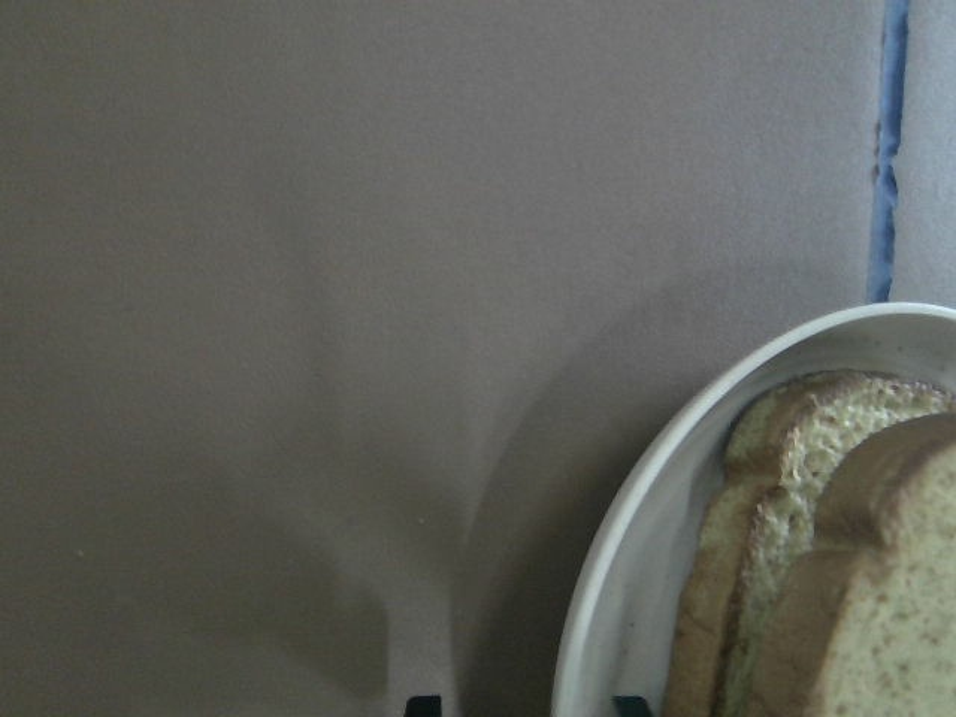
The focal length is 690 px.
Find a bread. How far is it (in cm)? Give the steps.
Position in the image: (787, 444)
Edges: (671, 663), (875, 375)
Apparent size = sqrt((875 - 671)**2 + (663 - 375)**2) = 353 px
Physical size ~ 9.0 cm
Distance = focal length * physical size / apparent size = 690 * 9.0 / 353 = 17.6 cm
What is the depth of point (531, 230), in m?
0.17
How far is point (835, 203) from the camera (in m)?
0.20
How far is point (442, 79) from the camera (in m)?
0.16
